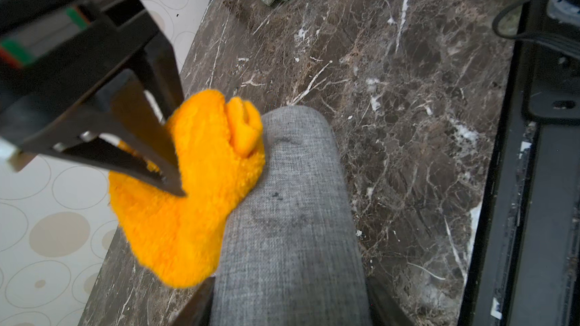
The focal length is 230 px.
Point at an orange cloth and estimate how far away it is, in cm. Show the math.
Location: (172, 227)
Edges: (142, 264), (222, 94)
Span in the image = √((222 - 142)² + (264 - 94)²) = 188 px
True span ≈ 11.3 cm
Depth = focal length × true span / span in the image = 230 × 11.3 / 188 = 13.8 cm
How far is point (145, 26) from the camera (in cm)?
9.7
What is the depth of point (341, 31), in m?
0.32
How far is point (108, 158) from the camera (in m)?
0.12
